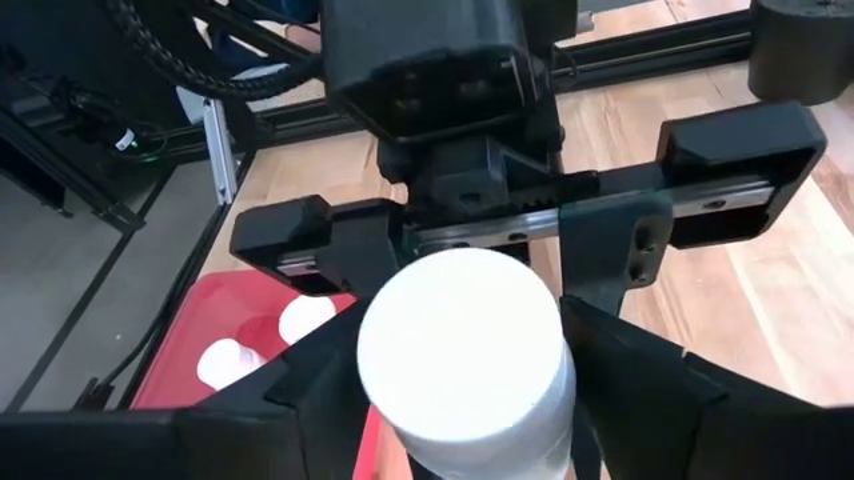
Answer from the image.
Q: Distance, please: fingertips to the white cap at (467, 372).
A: 38 millimeters.
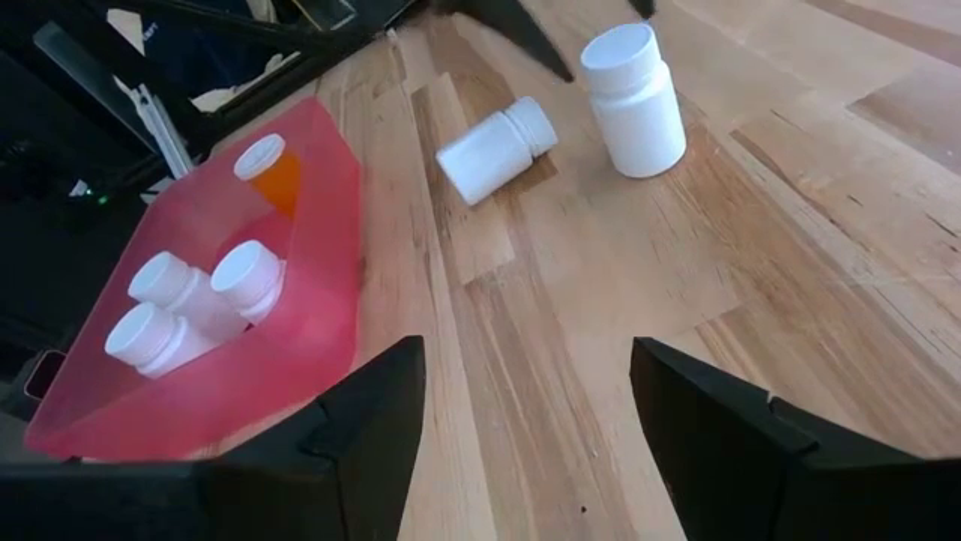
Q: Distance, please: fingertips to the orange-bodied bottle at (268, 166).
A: 327 millimeters.
